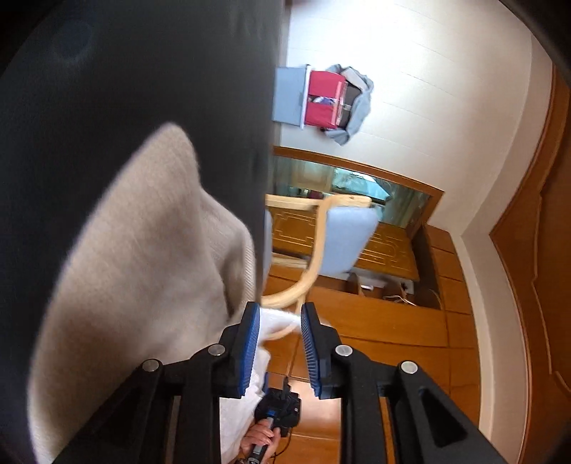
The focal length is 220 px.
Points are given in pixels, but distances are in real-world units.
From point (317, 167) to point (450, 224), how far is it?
6.638ft

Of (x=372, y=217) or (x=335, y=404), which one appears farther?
(x=335, y=404)

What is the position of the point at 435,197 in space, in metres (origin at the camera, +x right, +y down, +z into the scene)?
(1.916, -0.672, 2.206)

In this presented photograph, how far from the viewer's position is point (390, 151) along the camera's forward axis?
6.614 ft

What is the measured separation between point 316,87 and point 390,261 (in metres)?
2.040

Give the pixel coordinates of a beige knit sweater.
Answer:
(142, 268)

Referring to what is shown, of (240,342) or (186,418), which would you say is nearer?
(186,418)

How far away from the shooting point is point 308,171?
2.730 m

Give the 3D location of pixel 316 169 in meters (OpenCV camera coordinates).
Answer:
(0.439, -1.044, 2.663)

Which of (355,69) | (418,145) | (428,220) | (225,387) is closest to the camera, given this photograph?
(225,387)

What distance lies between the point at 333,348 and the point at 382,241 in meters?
2.894

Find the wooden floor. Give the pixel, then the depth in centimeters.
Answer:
[375,321], 160.2 centimeters

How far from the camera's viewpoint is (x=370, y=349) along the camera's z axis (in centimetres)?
144.4

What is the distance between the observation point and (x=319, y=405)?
1.184m

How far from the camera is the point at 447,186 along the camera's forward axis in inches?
80.44

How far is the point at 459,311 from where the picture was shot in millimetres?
1647

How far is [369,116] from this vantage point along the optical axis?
70.67 inches

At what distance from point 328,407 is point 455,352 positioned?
1270 millimetres

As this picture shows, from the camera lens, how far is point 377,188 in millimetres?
2668

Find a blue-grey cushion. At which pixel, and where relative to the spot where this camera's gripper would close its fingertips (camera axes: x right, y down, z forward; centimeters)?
[342, 239], offset (23.6, -8.0, 70.8)
